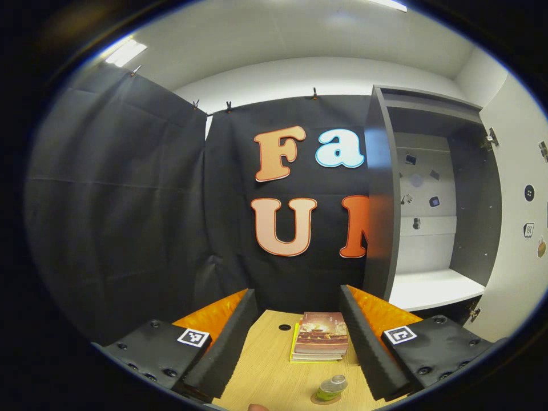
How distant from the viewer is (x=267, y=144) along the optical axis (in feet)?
3.06

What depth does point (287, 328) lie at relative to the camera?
0.66 m

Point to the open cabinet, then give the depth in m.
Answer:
(432, 199), 0.502 m

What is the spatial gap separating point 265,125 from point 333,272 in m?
0.95

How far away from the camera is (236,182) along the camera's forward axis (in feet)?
3.24

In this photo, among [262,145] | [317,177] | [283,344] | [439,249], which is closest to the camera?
[439,249]

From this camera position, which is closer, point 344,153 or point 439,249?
point 439,249

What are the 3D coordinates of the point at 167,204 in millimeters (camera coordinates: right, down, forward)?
(-488, -9, 734)

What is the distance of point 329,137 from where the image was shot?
82.6 cm

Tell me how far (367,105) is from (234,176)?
87.8 cm

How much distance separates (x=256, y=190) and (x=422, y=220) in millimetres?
783

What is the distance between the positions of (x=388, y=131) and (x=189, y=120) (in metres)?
0.98

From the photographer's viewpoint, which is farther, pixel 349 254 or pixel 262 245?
pixel 262 245

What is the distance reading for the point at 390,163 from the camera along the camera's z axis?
0.31m

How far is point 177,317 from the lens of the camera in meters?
0.63

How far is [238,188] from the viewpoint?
0.98 m

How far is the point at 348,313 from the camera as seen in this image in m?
0.10

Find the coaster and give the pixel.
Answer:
(334, 400)

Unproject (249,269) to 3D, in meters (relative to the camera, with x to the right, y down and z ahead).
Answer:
(-0.141, 0.399, 0.945)
